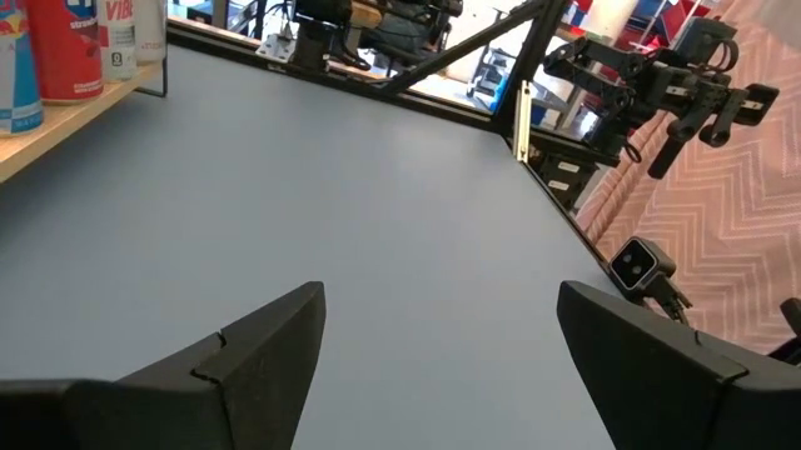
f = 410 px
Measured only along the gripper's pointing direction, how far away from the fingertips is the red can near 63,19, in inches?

Close to 7.8 inches.

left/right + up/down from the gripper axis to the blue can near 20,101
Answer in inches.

Shift 9.5 inches left and 1.8 inches up.

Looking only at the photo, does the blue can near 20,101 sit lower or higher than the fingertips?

In the photo, the blue can near 20,101 appears higher than the fingertips.

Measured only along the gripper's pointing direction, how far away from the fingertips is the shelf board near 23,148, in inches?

Close to 5.6 inches.

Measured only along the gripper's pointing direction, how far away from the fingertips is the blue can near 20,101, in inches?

Close to 6.2 inches.

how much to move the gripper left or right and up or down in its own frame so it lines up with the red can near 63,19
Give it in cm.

Go 23.6 centimeters left and 9.5 centimeters up.

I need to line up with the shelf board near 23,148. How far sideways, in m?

It comes to 0.235 meters left.

